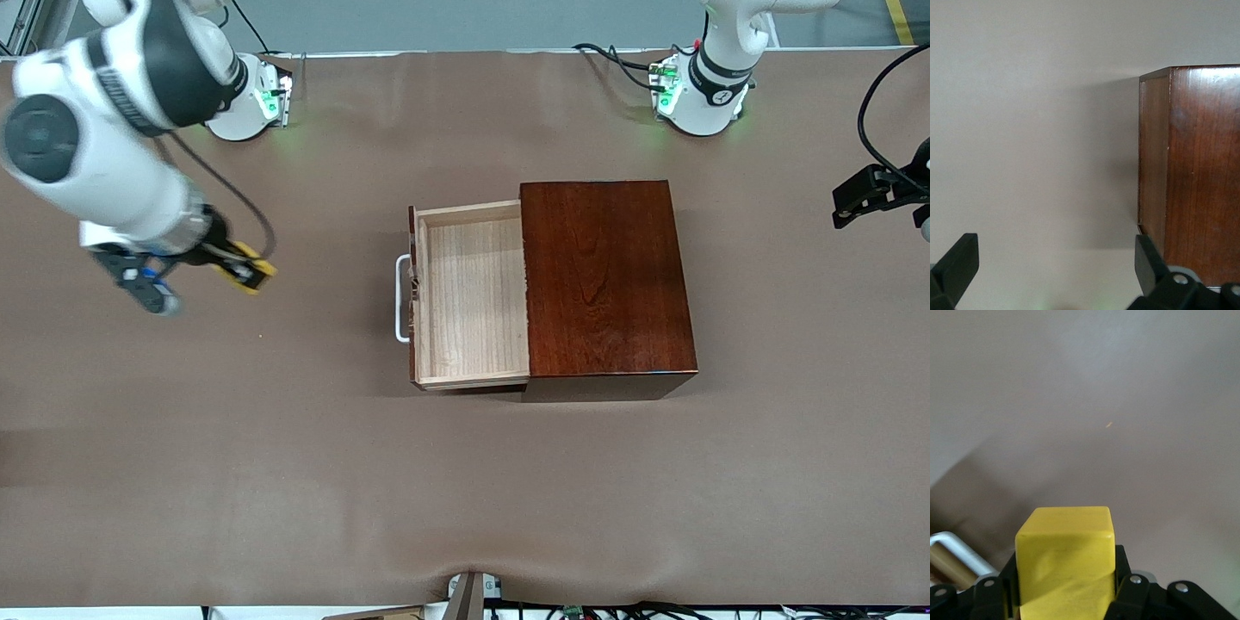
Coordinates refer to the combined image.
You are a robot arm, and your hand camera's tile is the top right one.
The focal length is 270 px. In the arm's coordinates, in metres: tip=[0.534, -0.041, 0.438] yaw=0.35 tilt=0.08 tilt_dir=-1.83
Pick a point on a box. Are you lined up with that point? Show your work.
Box: at (1219, 172)
Spot straight below the gripper: (1078, 144)
Gap right in the picture ≈ 0.211 m
Gap up in the picture ≈ -0.011 m
Picture right, in the arm's axes = (cos(yaw), sin(yaw)) = (cos(0.35), sin(0.35)) = (0.939, 0.343)
Picture up, in the arm's axes = (-sin(yaw), cos(yaw)) = (-0.343, 0.939)
Move = gap right × picture right + gap up × picture up = 0.211 × (0.939, 0.343) + (-0.011) × (-0.343, 0.939) = (0.202, 0.062) m
Goal = tip + move = (0.534, -0.041) + (0.202, 0.062) = (0.736, 0.021) m
Length of the move = √(0.202² + 0.062²) = 0.211 m
Lined up (within 0.02 m)? 0.211 ≥ 0.02, so no
